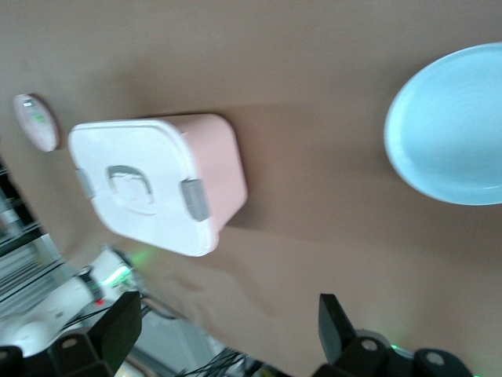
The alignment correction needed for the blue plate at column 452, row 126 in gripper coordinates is 25.0 centimetres right and 11.1 centimetres up.
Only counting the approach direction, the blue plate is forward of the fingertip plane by 20.7 centimetres.
